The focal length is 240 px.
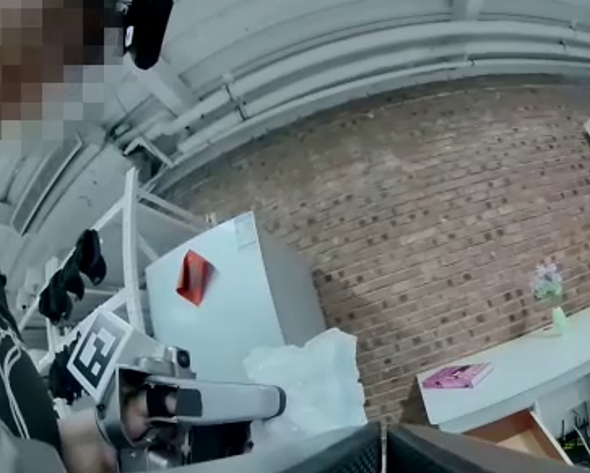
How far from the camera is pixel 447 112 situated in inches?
60.31

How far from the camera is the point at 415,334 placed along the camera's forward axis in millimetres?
1134

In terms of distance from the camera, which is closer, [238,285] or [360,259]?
[238,285]

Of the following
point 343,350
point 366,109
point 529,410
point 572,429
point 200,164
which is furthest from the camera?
point 200,164

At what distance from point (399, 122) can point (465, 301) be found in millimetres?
1312

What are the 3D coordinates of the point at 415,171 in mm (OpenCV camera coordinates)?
(729, -446, 1453)

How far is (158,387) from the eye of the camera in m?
0.173

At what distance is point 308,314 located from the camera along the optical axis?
1076 millimetres

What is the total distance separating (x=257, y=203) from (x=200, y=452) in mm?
1688

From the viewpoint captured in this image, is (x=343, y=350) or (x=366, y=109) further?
(x=366, y=109)

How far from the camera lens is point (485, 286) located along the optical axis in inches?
41.87

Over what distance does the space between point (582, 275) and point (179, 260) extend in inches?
85.55

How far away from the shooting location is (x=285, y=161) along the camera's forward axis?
1.842 metres

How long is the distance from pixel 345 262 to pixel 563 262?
1386 mm

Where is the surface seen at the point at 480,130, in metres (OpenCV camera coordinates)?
(1.207, -0.830, 1.397)

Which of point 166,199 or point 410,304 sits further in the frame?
point 166,199

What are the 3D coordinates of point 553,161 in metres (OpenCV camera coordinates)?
(1.698, -0.673, 1.127)

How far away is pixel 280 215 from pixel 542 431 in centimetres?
174.8

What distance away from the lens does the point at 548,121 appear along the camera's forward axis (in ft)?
4.049

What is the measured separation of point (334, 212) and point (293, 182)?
38.0 cm

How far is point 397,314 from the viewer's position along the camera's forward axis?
3.958 feet

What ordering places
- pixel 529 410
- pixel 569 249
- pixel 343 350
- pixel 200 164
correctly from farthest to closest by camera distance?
pixel 200 164 → pixel 569 249 → pixel 529 410 → pixel 343 350

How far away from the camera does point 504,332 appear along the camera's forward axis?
93.5 cm
